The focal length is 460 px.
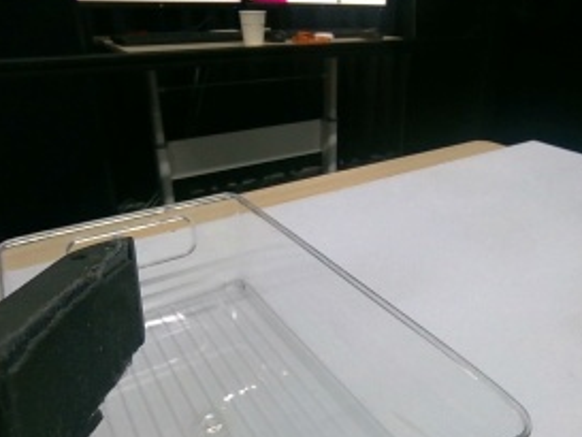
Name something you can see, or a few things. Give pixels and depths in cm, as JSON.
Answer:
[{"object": "paper cup", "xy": [252, 24], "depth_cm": 148.9}, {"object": "tray", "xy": [301, 384], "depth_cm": 27.8}]

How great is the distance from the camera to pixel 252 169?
2.204 metres

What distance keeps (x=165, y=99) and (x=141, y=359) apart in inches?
60.22

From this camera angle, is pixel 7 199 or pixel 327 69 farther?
pixel 327 69

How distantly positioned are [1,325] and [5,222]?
61.12 inches

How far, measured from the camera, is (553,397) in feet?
0.861

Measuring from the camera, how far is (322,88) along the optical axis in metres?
2.083

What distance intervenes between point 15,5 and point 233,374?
1.209m

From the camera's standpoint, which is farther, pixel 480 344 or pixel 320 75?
pixel 320 75

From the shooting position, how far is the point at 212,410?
0.864 ft

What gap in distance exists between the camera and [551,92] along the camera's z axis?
38.04 inches

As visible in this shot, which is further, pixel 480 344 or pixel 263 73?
pixel 263 73

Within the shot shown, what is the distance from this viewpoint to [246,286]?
37.4 cm

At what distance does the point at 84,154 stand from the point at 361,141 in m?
1.357

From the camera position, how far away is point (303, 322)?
0.325 metres

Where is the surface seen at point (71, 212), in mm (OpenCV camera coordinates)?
(-670, -19, 1464)

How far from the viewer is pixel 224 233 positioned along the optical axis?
1.220ft

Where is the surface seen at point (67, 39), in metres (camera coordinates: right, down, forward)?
(-0.570, -0.459, 1.222)
